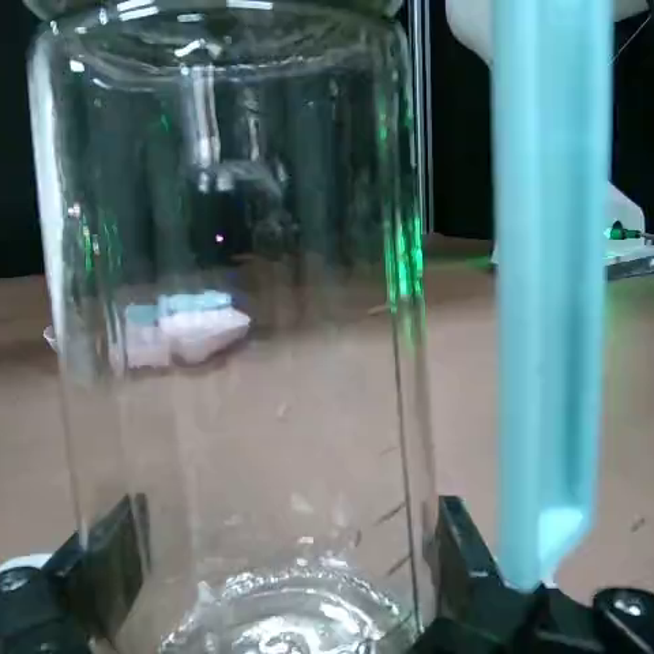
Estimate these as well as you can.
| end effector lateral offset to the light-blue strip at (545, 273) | 0.049 m right. |
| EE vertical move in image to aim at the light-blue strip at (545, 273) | Up. |
